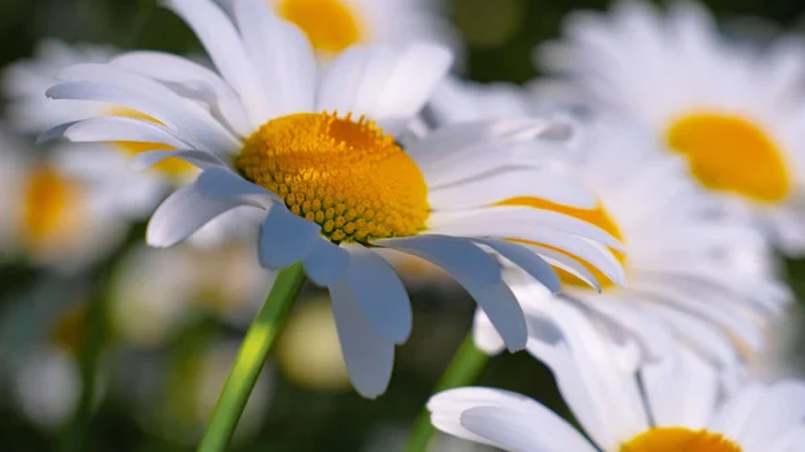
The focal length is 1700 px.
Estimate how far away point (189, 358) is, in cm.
23.8
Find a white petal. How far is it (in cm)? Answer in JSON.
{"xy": [517, 224], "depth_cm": 15.9}
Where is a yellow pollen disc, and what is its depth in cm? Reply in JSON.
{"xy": [338, 176], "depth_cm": 15.9}
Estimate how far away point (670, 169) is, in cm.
21.0
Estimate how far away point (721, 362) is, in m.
0.18
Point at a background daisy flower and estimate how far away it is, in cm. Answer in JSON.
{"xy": [656, 242], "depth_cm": 20.2}
